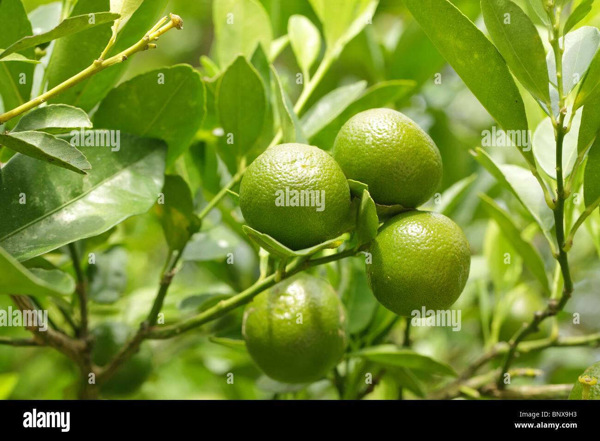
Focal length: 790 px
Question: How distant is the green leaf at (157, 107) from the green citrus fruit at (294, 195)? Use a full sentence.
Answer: The segment joining the green citrus fruit at (294, 195) and the green leaf at (157, 107) has a length of 0.089 meters.

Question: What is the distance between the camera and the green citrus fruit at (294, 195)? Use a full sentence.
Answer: The distance between the lens and the green citrus fruit at (294, 195) is 0.280 meters.

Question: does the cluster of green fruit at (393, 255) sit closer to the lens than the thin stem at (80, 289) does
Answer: yes

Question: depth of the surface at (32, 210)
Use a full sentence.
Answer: The camera sees the surface at (32, 210) at a depth of 0.309 meters.

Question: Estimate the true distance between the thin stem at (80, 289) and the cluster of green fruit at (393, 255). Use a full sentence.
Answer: A straight line from the thin stem at (80, 289) to the cluster of green fruit at (393, 255) would be 0.164 meters long.

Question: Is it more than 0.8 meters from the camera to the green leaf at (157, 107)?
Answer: no

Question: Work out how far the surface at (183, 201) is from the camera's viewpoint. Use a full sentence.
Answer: Relative to the camera, the surface at (183, 201) sits at a depth of 0.345 meters.

